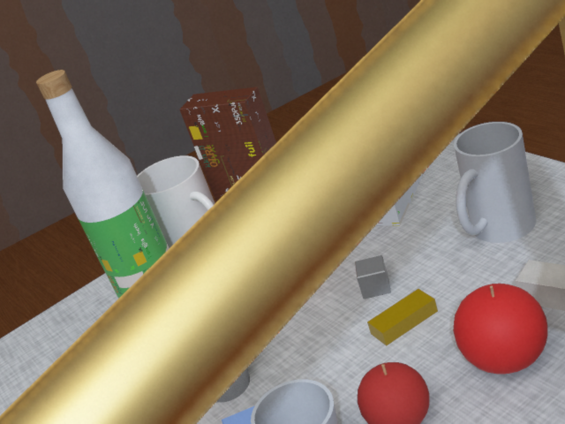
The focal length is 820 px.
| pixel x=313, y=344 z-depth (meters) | 0.83 |
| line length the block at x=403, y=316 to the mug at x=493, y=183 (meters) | 0.17 |
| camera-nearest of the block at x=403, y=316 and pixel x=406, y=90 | pixel x=406, y=90 |
